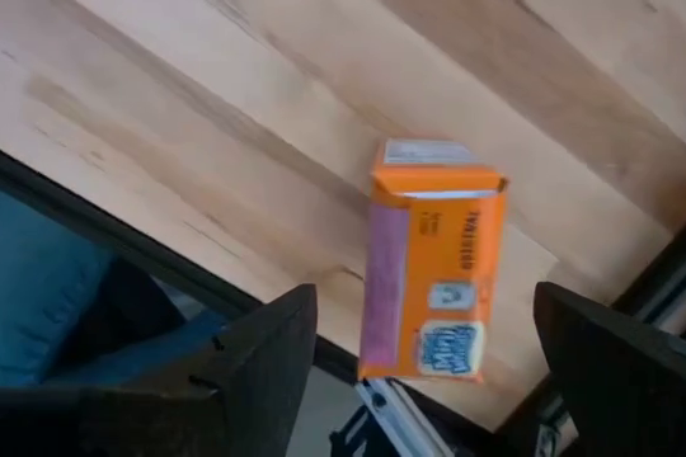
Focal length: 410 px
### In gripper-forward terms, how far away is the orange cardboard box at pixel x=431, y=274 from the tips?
Estimated 0.7 in.

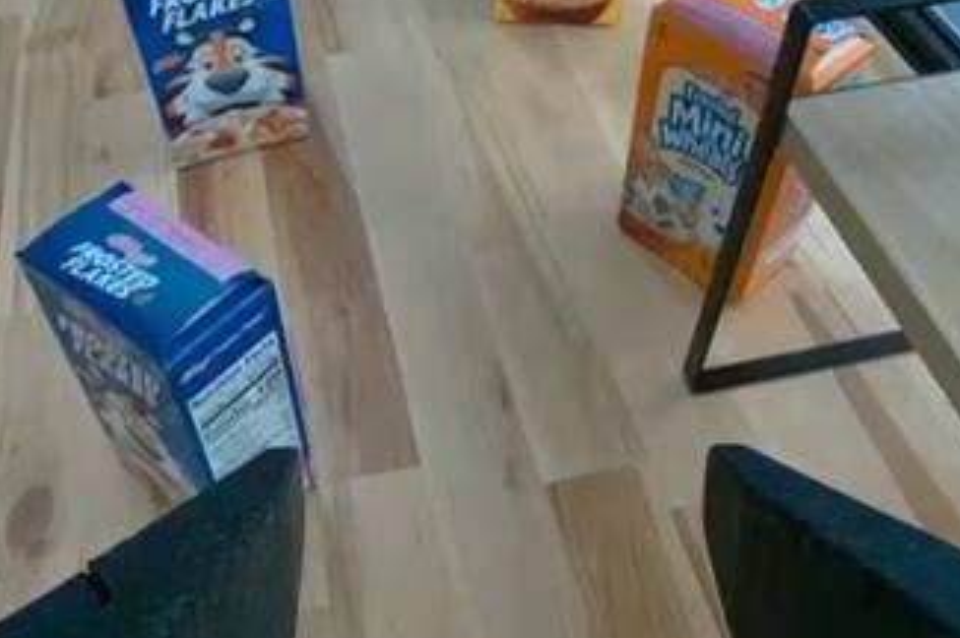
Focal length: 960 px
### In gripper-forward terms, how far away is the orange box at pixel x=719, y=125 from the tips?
Estimated 11.3 in.

